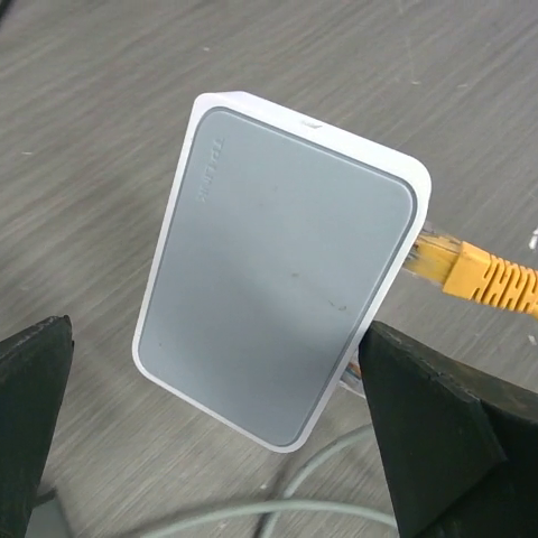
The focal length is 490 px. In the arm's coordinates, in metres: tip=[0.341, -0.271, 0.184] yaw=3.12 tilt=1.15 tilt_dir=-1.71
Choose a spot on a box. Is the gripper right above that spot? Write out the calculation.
Box: at (284, 280)
Spot straight below the gripper: (212, 330)
Gap right in the image ~ 0.016 m
Gap up in the image ~ 0.012 m
Image right, in the arm's axes = (cos(yaw), sin(yaw)) = (cos(3.12), sin(3.12)) = (-1.000, 0.022)
Image up, in the arm's axes = (-sin(yaw), cos(yaw)) = (-0.022, -1.000)
Move = gap right * image right + gap up * image up = 0.016 * (-1.000, 0.022) + 0.012 * (-0.022, -1.000) = (-0.016, -0.012) m
Target = tip + move = (0.341, -0.271) + (-0.016, -0.012) = (0.325, -0.283) m
Length of the move = sqrt((-0.016)**2 + (-0.012)**2) = 0.02000 m
Lined up (within 0.02 m)? 0.02000 >= 0.02, so no
